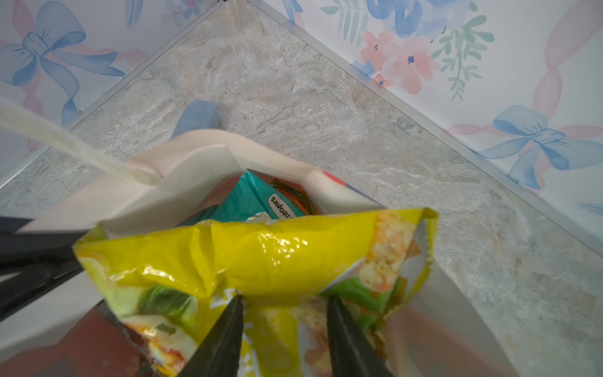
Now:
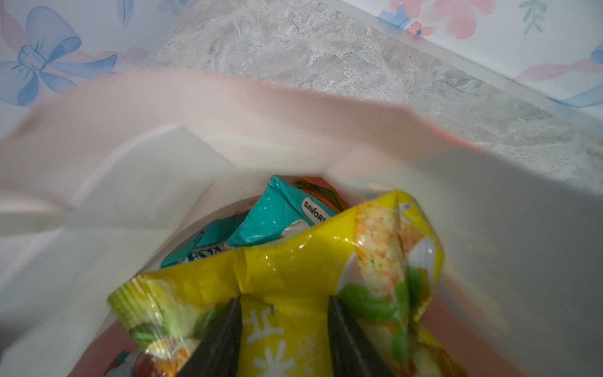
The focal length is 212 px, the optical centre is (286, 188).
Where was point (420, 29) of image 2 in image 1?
[382, 80]
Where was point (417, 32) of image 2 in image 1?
[380, 82]
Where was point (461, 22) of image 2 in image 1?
[411, 82]
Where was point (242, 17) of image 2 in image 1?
[240, 43]
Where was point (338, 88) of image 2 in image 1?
[314, 116]
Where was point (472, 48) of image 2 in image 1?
[418, 102]
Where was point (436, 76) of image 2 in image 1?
[390, 119]
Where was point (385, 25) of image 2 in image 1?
[356, 72]
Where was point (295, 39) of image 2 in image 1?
[283, 69]
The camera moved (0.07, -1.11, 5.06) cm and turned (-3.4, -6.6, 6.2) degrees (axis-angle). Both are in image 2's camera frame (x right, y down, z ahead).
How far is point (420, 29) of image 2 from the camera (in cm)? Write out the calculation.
Match in image 1: (382, 80)
Lens distortion: small, but non-square pixels can throw off triangulation
Depth ≈ 35.4 cm
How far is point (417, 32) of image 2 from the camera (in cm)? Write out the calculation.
Match in image 1: (380, 82)
Lens distortion: small, but non-square pixels can throw off triangulation
Depth ≈ 35.9 cm
